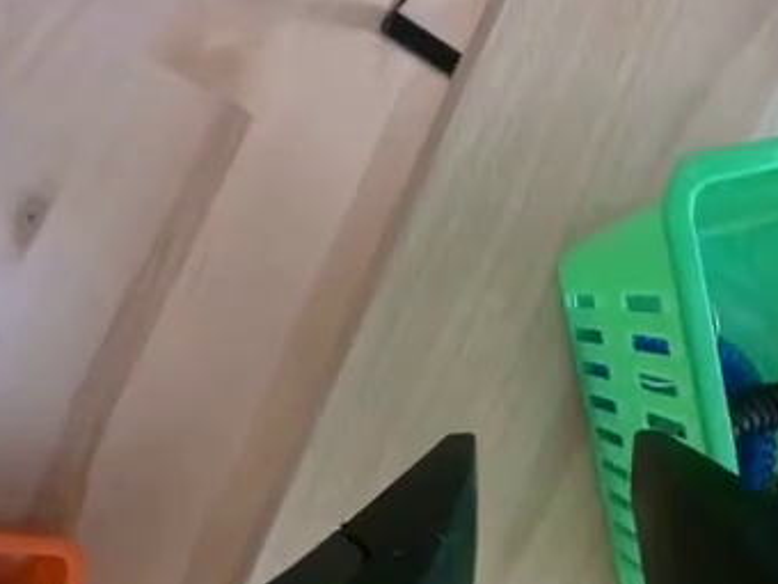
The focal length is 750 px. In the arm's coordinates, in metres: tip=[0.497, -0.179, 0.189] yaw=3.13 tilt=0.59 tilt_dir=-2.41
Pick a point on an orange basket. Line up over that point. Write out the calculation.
Orange basket: pixel (8, 578)
Going straight down, the gripper lands at: (301, 415)
Error right in the picture ~ -0.092 m
Error up in the picture ~ -0.047 m
Picture right, in the arm's axes = (cos(yaw), sin(yaw)) = (cos(3.13), sin(3.13)) = (-1.000, 0.012)
Picture up, in the arm's axes = (-sin(yaw), cos(yaw)) = (-0.012, -1.000)
Move = error right * picture right + error up * picture up = -0.092 * (-1.000, 0.012) + (-0.047) * (-0.012, -1.000) = (0.093, 0.046) m
Target = tip + move = (0.497, -0.179) + (0.093, 0.046) = (0.590, -0.133) m
Length of the move = sqrt(0.093**2 + 0.046**2) = 0.104 m
Lined up before the move (within 0.02 m)? 0.104 >= 0.02, so no
